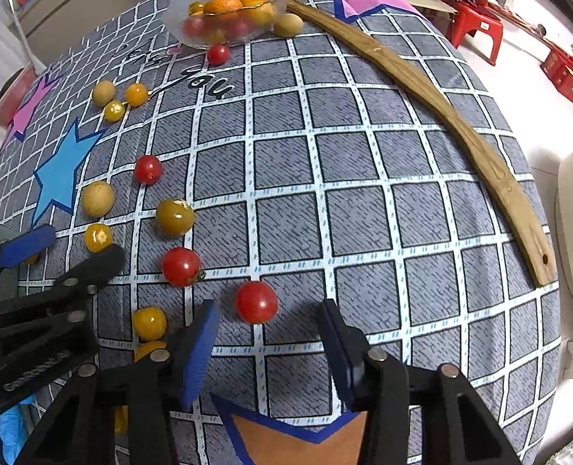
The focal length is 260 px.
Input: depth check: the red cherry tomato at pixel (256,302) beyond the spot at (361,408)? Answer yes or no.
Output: yes
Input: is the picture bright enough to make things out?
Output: yeah, it's well lit
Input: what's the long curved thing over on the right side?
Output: it's a long, flat strip that looks like wood.
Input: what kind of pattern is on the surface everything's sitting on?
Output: a dark grey and white check
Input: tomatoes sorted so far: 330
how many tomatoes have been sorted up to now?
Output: 330 tomatoes
